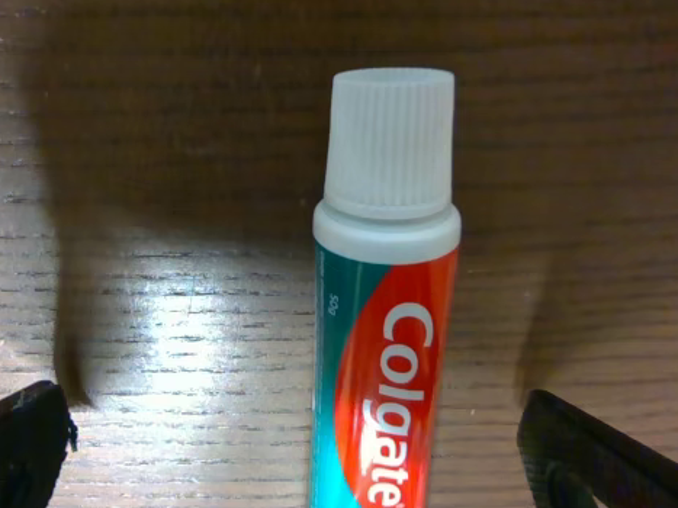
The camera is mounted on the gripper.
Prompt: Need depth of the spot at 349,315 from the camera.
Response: Roughly 0.072 m.

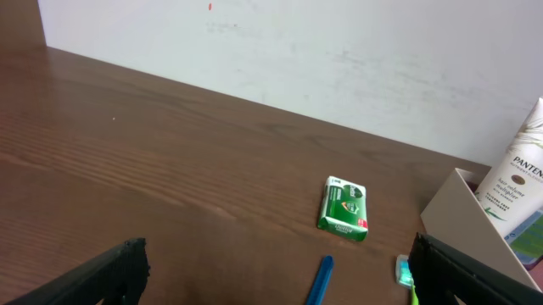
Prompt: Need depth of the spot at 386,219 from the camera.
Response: Roughly 0.388 m.

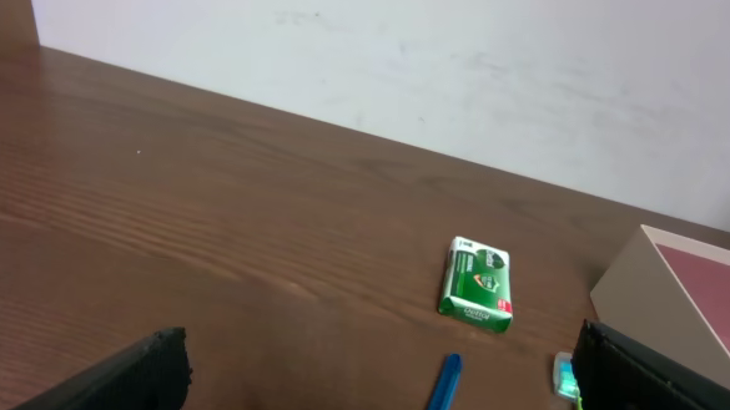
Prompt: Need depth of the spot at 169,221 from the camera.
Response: Roughly 0.362 m.

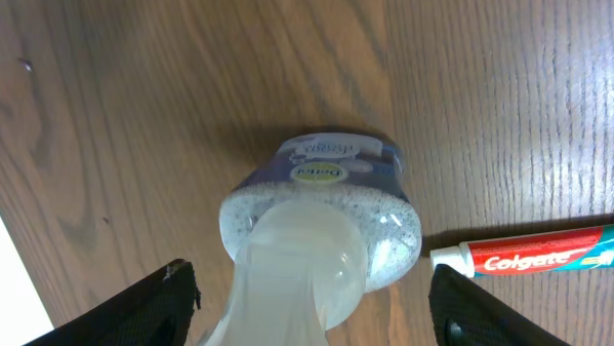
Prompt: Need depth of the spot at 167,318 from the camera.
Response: Roughly 0.080 m.

